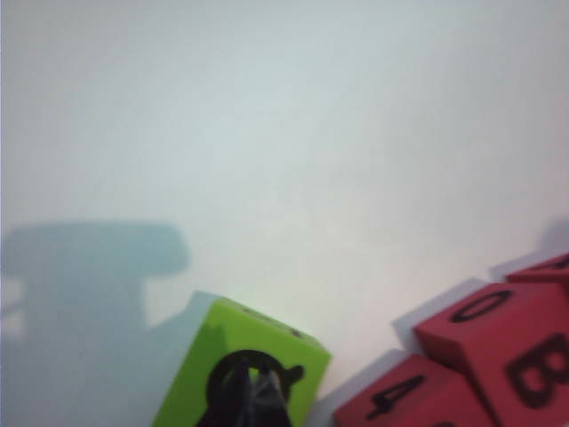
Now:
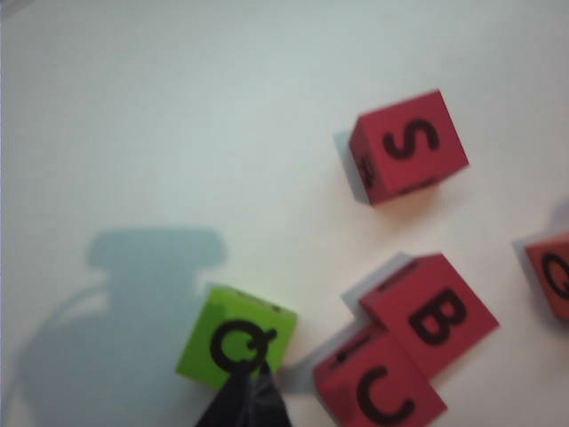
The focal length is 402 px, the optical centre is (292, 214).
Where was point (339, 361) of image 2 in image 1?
[383, 409]
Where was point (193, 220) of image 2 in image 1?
[176, 206]
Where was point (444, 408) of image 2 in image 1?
out of view
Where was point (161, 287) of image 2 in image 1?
[126, 297]
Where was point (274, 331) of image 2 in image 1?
[300, 368]
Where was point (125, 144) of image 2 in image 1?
[85, 98]
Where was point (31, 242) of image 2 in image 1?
out of view
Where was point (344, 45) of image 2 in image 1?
out of view
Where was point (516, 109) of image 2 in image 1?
out of view
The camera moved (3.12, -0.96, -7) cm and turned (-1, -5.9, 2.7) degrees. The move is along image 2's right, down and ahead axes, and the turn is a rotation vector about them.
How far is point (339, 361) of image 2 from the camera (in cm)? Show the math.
In image 1: (383, 409)
Lens distortion: small
Without the rotation = (383, 409) rotated by (1, 5.9, -2.7) degrees = (436, 401)
Shift in x = 436 - 339 = 97 px
Pixels from centre = 436 - 292 = 144 px
Depth = (focal length * move right - pixels from centre * move ahead) / shift = (402 * 3.12 - 144 * (-7)) / 97 = (1254.24 - (-1008)) / 97 = 2262.24 / 97 = 23.3 cm
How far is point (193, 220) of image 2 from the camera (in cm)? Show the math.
In image 1: (176, 206)
Lens distortion: small
Without the rotation = (176, 206) rotated by (1, 5.9, -2.7) degrees = (219, 204)
Shift in x = 219 - 193 = 26 px
Pixels from centre = 219 - 292 = -73 px
Depth = (focal length * move right - pixels from centre * move ahead) / shift = (402 * 3.12 - (-73) * (-7)) / 26 = (1254.24 - 511) / 26 = 743.24 / 26 = 28.6 cm
